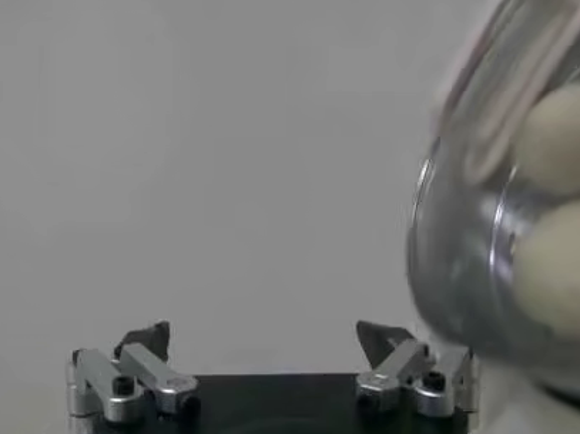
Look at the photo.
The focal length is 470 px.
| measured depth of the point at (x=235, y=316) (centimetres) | 62.0 |
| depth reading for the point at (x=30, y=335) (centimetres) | 59.8 |
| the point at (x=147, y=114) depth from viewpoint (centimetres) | 56.9 |
